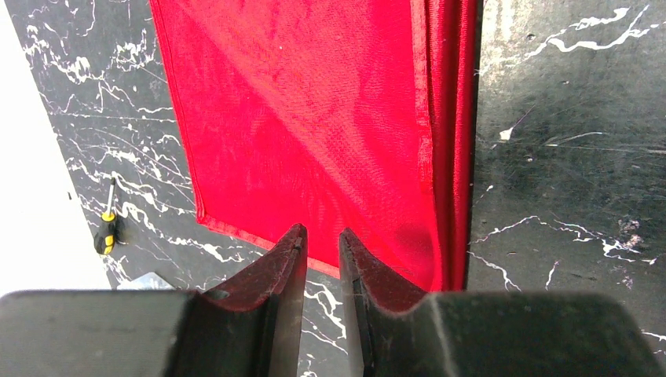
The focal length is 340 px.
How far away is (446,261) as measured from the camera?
0.17 metres

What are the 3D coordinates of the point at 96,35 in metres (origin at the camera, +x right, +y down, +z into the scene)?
(-0.224, -0.151, 0.325)

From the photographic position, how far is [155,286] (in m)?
0.44

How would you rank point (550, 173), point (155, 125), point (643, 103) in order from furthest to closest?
point (155, 125) → point (550, 173) → point (643, 103)

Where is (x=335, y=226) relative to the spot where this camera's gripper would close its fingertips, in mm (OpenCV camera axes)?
(8, 5, 68)

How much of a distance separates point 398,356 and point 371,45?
0.481 ft

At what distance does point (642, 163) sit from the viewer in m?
0.12

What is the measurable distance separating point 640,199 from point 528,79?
0.06 metres

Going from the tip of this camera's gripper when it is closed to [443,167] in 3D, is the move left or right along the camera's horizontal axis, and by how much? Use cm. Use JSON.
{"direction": "right", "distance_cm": 5.5}

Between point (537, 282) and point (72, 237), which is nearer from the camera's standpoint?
point (537, 282)

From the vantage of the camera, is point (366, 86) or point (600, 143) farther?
point (366, 86)

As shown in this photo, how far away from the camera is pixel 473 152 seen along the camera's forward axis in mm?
155

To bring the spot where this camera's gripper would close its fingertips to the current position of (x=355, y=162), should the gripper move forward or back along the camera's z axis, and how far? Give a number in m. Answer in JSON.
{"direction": "forward", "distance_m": 0.040}

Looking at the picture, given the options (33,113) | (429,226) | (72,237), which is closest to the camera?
(429,226)

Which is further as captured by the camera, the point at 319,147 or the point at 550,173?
the point at 319,147

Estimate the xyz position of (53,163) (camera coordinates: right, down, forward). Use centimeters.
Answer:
(-42.7, -4.4, 52.4)

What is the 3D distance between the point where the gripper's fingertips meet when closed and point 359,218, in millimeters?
57

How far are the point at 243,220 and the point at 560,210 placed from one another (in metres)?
0.21

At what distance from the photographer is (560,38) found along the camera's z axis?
0.12m

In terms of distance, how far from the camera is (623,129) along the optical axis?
0.396 ft

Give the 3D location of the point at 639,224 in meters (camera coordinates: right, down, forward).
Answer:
(0.119, 0.012, 0.127)

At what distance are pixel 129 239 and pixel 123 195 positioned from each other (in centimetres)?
7.5

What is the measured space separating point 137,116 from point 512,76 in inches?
12.89

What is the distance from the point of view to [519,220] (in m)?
0.15

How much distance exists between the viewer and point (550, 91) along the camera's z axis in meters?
0.13

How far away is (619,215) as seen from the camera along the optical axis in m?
0.13

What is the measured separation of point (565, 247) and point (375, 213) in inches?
3.54
